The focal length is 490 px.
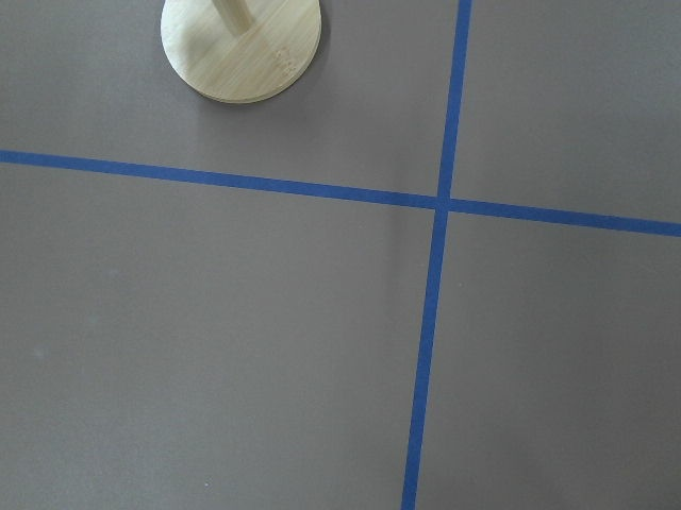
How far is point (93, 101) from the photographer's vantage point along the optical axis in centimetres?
40.4

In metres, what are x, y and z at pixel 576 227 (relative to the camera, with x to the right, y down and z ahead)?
(0.175, -0.022, 0.369)

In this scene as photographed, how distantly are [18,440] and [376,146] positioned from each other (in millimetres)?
365

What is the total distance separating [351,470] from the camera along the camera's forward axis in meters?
0.369

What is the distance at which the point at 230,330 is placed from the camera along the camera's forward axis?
383 millimetres

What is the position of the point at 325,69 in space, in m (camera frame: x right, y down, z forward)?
(-0.013, -0.149, 0.391)

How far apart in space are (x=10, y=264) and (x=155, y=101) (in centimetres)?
17.7

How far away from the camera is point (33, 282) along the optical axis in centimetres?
39.7

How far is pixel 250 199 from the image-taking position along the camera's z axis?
388 millimetres

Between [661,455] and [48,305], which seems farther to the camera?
[48,305]

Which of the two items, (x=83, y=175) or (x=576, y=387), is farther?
(x=83, y=175)

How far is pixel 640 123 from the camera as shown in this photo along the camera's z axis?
370mm

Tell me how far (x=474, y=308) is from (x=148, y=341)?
0.827 ft

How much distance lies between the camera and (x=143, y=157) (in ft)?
1.304

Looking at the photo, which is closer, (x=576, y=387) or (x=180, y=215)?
(x=576, y=387)

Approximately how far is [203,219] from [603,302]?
1.013ft

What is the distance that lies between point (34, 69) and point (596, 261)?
0.474m

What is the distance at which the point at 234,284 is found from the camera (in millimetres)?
385

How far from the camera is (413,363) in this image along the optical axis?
371mm

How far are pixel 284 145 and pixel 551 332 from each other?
0.247m

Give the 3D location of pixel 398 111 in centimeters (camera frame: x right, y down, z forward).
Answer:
(4.5, -11.4, 38.4)
